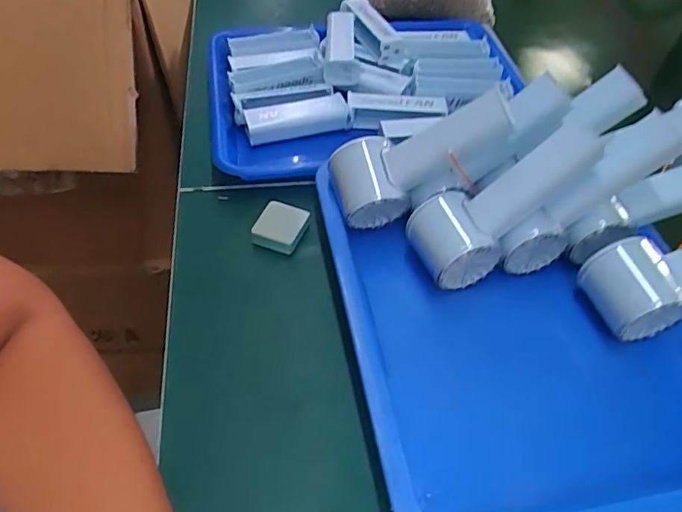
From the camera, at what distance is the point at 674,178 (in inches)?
16.70

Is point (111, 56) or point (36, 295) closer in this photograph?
point (36, 295)

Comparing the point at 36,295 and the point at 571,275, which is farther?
the point at 571,275

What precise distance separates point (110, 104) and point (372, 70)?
27.0cm

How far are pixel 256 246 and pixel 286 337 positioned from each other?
0.294 ft

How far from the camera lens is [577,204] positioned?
396 millimetres

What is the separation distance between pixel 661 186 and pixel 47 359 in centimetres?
45.5

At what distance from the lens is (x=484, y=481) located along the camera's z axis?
43.0cm

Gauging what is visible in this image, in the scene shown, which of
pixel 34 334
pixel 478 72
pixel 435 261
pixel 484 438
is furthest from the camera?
pixel 478 72

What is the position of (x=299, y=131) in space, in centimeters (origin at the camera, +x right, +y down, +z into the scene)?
(-4.1, -12.4, 52.6)

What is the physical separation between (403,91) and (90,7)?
0.305 metres

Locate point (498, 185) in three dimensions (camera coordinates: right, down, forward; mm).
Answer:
(117, -52, 392)

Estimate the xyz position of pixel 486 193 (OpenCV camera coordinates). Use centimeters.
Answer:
(10.9, -4.7, 39.7)

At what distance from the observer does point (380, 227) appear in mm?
452

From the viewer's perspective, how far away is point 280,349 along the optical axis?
382mm

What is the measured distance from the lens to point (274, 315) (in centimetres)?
39.9

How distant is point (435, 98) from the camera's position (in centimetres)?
54.5

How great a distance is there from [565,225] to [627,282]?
0.061m

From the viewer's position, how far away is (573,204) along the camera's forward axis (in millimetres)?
394

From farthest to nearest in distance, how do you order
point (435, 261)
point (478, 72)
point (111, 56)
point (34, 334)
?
point (478, 72)
point (111, 56)
point (435, 261)
point (34, 334)

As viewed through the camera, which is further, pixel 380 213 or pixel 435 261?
pixel 380 213

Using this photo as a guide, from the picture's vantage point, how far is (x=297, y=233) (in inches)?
17.20

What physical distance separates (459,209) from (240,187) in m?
0.203
